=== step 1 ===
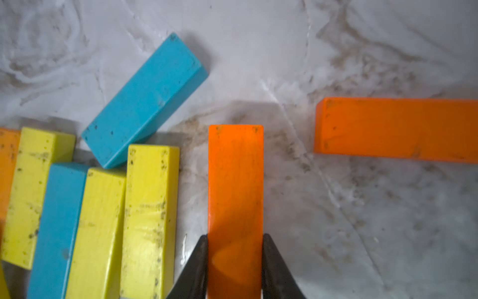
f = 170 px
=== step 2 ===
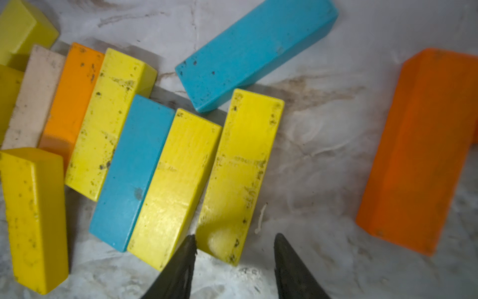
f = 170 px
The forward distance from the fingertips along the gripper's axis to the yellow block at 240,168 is 18 mm.
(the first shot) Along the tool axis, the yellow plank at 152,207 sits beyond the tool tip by 16 mm.
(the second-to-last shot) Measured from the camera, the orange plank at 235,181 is 85 mm away.
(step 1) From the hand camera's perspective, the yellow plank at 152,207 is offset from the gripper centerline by 10 mm up.
